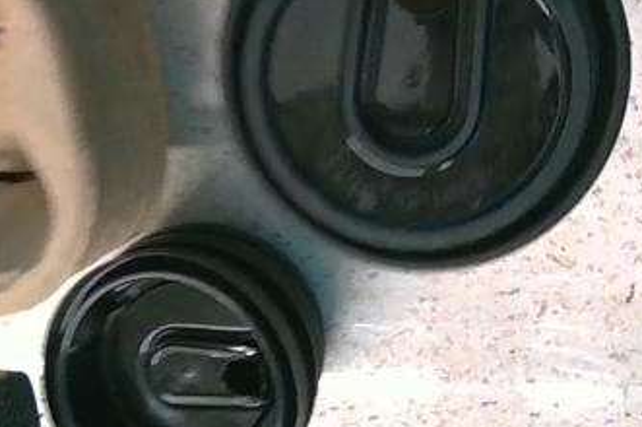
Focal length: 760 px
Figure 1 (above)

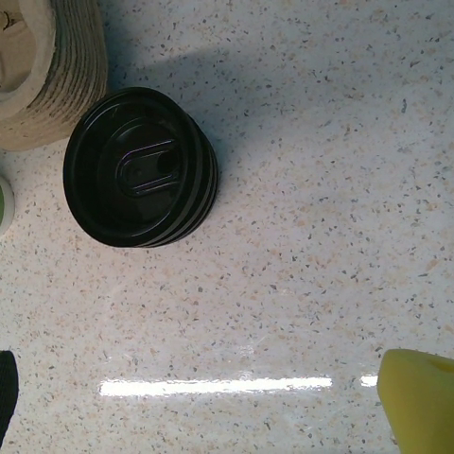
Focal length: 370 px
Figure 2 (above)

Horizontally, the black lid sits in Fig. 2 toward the left.
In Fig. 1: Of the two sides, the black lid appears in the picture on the right.
